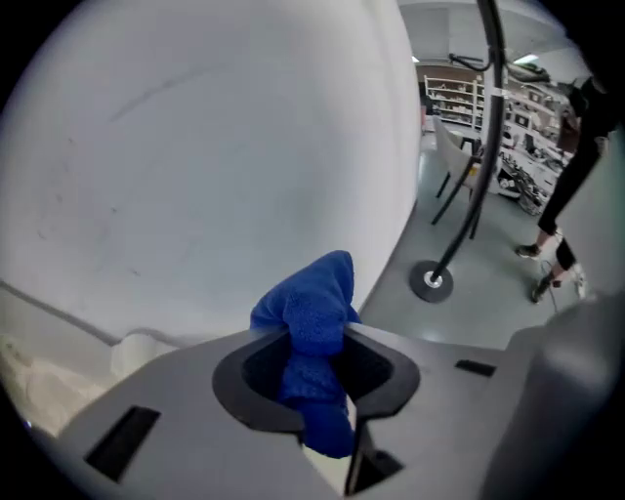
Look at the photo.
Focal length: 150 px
> Between pixel <291, 259> and the blue cloth @ <313, 303>, which is nearer the lens? Use a full sentence.
Looking at the blue cloth @ <313, 303> and pixel <291, 259>, the camera sits closer to the blue cloth @ <313, 303>.
> How distant is pixel <252, 255> from the blue cloth @ <313, 303>? Roughly is fine. Use a full sentence.
The estimated distance from pixel <252, 255> to the blue cloth @ <313, 303> is 102 mm.
> So how far away from us is pixel <242, 235> in this picture? Roughly is fine. Use a full sentence.
Pixel <242, 235> appears at a camera distance of 147 mm.
> please estimate depth for pixel <252, 255>
Roughly is fine. Use a full sentence.
Relative to the camera, pixel <252, 255> sits at a depth of 164 mm.
> Distance of pixel <240, 311> from the lens? Roughly is fine. Use a full sentence.
From the viewpoint of this photo, pixel <240, 311> is 174 mm away.
> For this image, determine the depth of pixel <259, 171>. Roughly is fine. Use a full sentence.
The photo places pixel <259, 171> at a depth of 136 mm.
> Pixel <300, 139>: more than 60 mm from the lens or not? (yes/no)
yes
> Where along the depth axis is pixel <312, 156>, counting from the camera? Roughly is fine. Use a full sentence.
Measured from the camera, pixel <312, 156> is 177 mm away.
